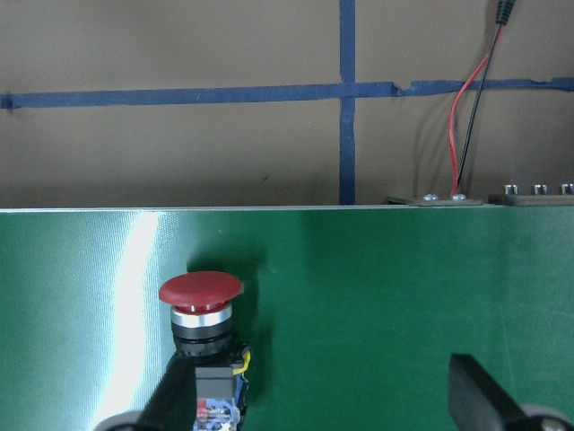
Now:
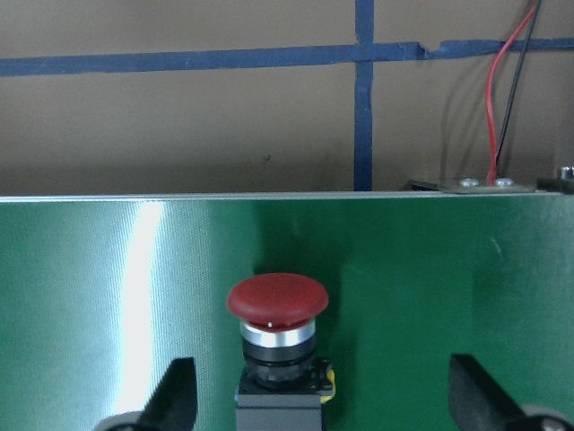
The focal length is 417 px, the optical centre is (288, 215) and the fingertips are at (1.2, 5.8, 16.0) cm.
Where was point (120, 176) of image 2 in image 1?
[136, 192]
